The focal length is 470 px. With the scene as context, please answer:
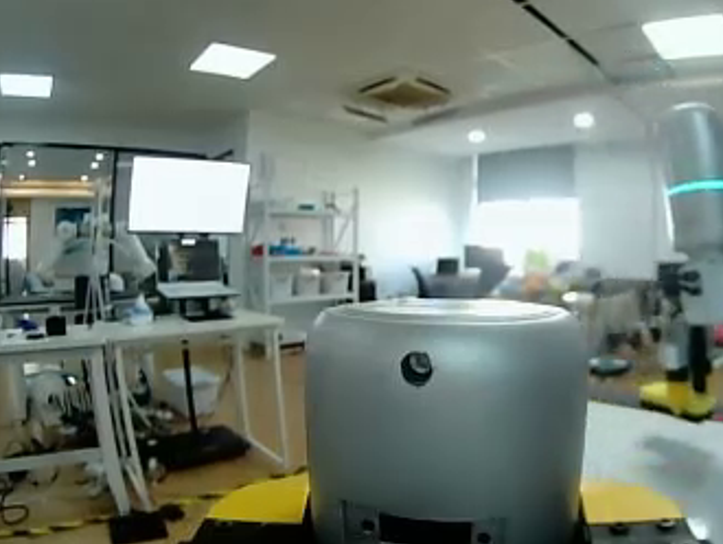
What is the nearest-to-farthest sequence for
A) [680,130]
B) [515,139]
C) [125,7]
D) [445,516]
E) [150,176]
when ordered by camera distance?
1. [445,516]
2. [680,130]
3. [150,176]
4. [125,7]
5. [515,139]

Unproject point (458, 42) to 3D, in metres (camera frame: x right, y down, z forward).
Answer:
(0.674, -1.747, 3.168)

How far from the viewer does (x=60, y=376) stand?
101.00 inches

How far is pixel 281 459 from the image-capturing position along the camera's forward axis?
212.2 centimetres

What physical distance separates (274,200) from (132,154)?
210.1cm

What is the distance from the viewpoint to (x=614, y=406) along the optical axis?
69.1 centimetres

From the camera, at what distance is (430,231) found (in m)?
6.201

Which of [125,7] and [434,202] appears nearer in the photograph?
[125,7]

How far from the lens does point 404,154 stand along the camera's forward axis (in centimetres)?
595.6

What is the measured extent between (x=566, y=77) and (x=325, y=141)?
9.353 feet

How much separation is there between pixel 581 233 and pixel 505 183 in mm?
1200

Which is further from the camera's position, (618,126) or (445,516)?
(618,126)

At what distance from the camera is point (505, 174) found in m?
5.621

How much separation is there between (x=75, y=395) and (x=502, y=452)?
10.503ft

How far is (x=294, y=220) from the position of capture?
205.73 inches

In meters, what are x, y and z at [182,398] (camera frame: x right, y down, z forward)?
(-1.131, 0.757, 2.663)

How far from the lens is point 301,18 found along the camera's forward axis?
9.391 ft

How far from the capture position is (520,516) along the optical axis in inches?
2.55

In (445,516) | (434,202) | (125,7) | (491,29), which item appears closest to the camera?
(445,516)

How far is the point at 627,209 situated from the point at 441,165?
262.0cm

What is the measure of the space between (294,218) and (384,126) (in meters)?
1.532

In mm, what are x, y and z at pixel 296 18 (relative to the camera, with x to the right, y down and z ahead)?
(-518, -1735, 2869)

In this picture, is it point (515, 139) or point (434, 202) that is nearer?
point (515, 139)
